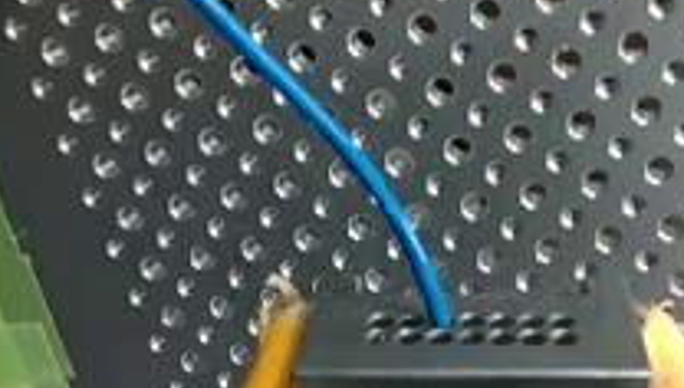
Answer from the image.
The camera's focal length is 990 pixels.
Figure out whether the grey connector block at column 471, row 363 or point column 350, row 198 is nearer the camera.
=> The grey connector block at column 471, row 363
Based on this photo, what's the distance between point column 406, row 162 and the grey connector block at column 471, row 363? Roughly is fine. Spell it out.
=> Twenty-two centimetres
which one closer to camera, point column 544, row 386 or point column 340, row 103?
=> Point column 544, row 386
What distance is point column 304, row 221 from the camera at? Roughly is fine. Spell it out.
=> Thirty-four centimetres
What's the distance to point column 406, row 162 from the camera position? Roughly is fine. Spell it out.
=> Thirty-two centimetres
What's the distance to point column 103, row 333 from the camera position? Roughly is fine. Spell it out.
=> Thirty-eight centimetres
